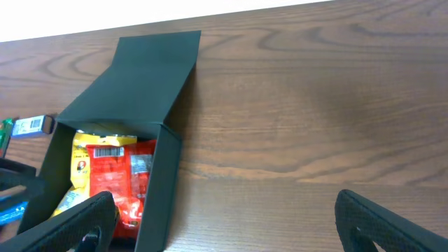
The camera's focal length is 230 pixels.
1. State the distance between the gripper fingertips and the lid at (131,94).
35.0 cm
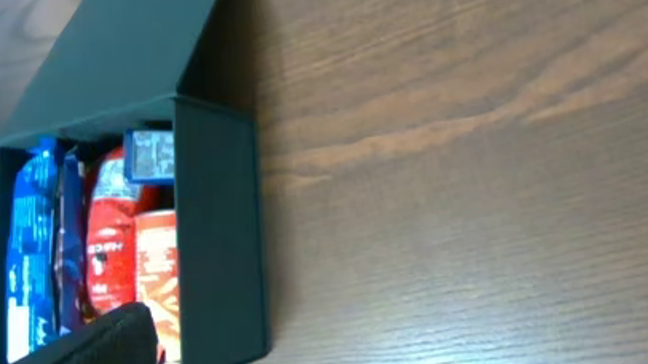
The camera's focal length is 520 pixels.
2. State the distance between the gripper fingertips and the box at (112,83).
36.2 cm
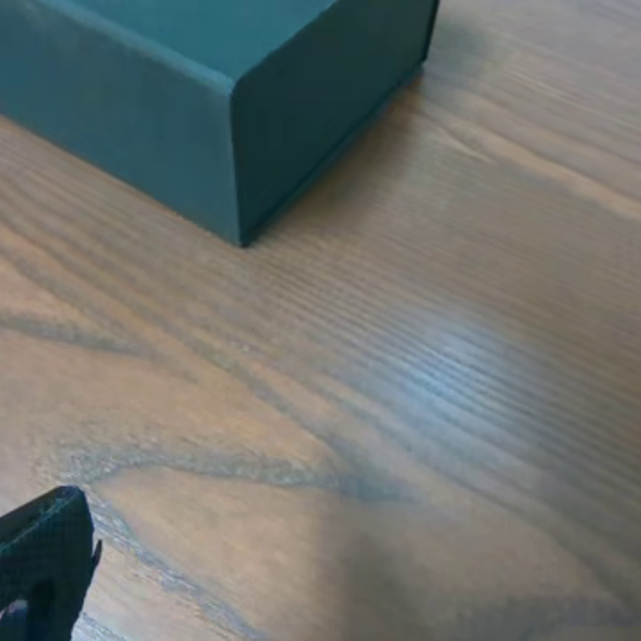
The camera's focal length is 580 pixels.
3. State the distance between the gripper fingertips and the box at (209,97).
15.4 cm
